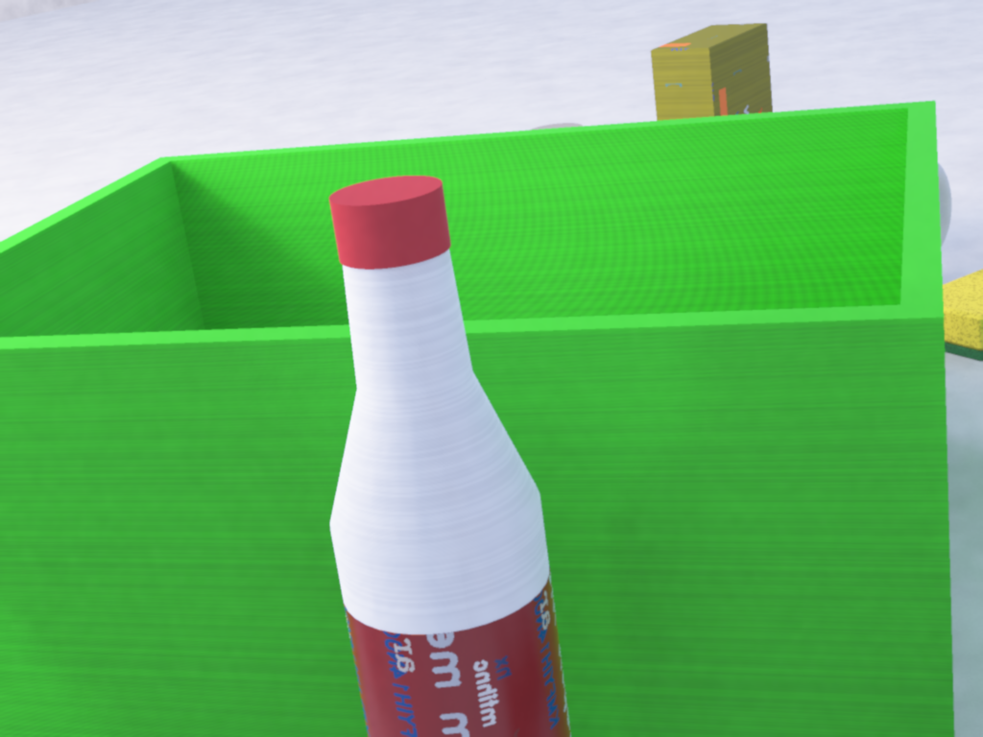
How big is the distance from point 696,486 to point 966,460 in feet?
1.01

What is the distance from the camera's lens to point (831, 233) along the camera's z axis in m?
0.72

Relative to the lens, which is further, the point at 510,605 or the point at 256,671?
the point at 256,671

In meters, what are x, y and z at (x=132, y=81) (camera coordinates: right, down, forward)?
(-0.561, -0.450, 2.360)

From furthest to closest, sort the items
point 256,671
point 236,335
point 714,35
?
point 714,35, point 256,671, point 236,335

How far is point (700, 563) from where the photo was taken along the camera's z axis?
477 millimetres

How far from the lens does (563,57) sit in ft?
6.69

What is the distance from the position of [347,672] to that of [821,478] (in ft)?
0.60

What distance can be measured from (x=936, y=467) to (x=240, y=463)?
0.738 feet

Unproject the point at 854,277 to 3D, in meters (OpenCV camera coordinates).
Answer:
(0.175, -0.044, 0.725)

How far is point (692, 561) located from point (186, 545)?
0.581 ft

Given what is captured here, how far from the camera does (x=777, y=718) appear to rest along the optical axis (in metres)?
0.49

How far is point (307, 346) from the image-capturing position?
19.10 inches

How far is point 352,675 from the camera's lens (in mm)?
529

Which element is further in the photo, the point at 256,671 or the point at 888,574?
the point at 256,671

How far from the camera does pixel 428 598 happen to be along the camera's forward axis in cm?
40.4

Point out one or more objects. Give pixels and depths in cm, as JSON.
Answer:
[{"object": "bottle", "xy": [434, 497], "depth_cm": 39.9}]

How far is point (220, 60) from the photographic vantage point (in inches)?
96.57
